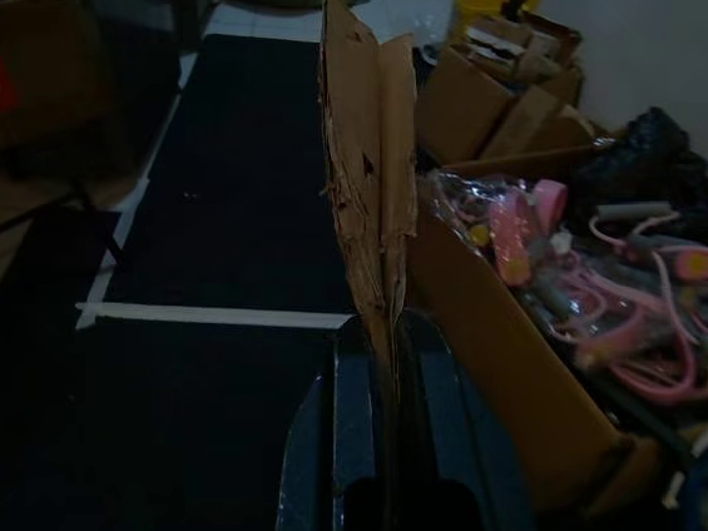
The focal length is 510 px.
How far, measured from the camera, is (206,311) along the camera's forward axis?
3.280 ft

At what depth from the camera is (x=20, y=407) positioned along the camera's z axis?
0.829 meters

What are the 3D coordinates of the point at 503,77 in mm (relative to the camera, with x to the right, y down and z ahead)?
(343, -434, 1179)

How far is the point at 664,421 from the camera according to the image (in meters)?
0.623

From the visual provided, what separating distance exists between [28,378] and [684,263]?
3.374ft

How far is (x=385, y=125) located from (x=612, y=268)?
72.8 cm

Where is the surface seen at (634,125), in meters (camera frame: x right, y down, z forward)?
(0.487, -0.243, 0.894)

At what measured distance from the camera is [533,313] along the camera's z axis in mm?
702

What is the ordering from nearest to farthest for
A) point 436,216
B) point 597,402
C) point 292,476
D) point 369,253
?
point 292,476 → point 369,253 → point 597,402 → point 436,216

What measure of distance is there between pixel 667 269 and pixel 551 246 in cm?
15.0

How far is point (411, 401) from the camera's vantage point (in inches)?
3.09

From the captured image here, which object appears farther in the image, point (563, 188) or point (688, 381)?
point (563, 188)

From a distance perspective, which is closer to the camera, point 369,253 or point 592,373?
point 369,253

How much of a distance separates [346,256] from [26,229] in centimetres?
121.7

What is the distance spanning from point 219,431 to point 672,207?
0.806 meters

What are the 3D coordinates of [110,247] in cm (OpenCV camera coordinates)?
(-49.7, -3.7, 103.5)

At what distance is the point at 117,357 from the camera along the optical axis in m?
0.909

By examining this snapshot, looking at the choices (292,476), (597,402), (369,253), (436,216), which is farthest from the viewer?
(436,216)

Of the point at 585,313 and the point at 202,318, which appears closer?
the point at 585,313

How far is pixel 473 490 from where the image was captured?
6.5 centimetres

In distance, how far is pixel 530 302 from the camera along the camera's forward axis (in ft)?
2.340

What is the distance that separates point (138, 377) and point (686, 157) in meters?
0.994

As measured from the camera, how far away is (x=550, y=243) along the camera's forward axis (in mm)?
771
